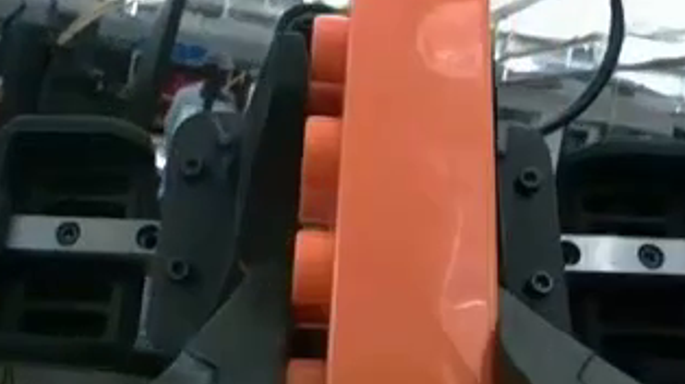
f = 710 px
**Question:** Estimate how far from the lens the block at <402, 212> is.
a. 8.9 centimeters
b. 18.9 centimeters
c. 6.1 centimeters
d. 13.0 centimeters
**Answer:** a

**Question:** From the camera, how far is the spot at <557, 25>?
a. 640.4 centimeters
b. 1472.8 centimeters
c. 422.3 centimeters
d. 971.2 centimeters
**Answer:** c

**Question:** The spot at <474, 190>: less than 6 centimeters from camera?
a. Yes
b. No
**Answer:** b

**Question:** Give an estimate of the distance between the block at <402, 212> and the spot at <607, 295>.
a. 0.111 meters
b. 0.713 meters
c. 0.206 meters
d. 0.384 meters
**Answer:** a

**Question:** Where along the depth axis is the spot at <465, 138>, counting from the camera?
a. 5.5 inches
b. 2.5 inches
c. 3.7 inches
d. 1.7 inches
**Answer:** c

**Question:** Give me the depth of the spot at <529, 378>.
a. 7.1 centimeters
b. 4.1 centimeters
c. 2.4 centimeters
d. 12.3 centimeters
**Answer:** a

